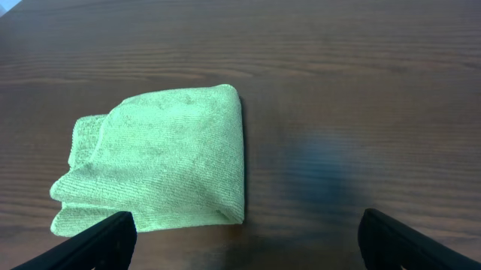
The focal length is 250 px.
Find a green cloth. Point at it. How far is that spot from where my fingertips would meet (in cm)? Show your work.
Where the fingertips would meet: at (240, 221), depth ≈ 9.5 cm
Green cloth: at (155, 160), depth ≈ 19.1 cm
Ahead = object depth − fingertip depth = 19.1 − 9.5 = 9.6 cm
Right of the fingertips ≈ -6.7 cm
Down from the fingertips ≈ -1.4 cm
Distance = √(ahead² + right² + down²) = √(9.6² + (-6.7)² + (-1.4)²) = 11.8 cm
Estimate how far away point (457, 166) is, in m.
0.203
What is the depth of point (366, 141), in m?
0.227
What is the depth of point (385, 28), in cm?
32.2
